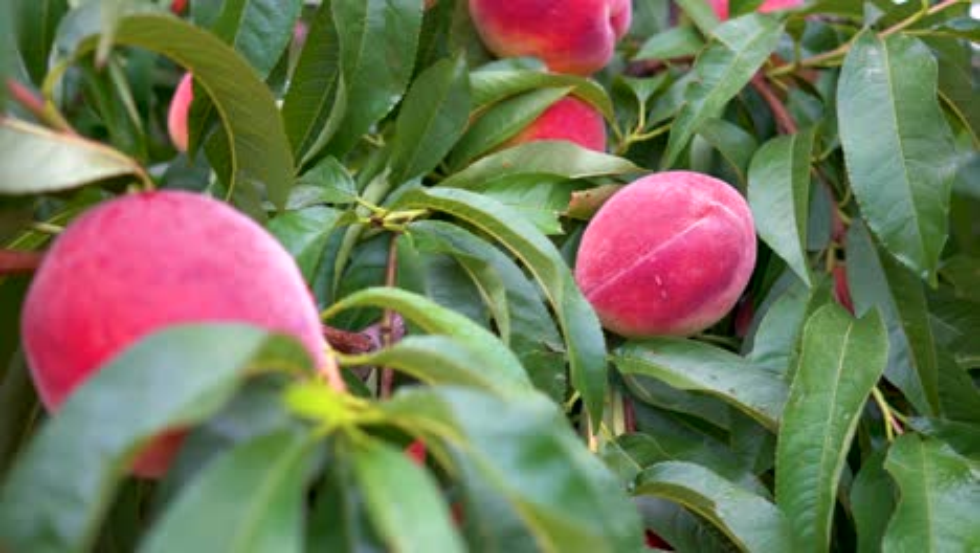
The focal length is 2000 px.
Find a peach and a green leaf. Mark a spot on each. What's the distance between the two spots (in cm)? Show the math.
Peach: pixel (156, 290), depth ≈ 48.2 cm
Green leaf: pixel (897, 147), depth ≈ 70.6 cm
Gap in the image plane ≈ 22.9 cm
Depth gap = 70.6 − 48.2 = 22.4 cm
Straight-line distance = √(gap in the image plane² + depth gap²) = √(22.9² + 22.4²) = 32.0 cm
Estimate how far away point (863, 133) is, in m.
0.71
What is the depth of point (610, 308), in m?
0.70
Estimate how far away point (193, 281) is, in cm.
48.6
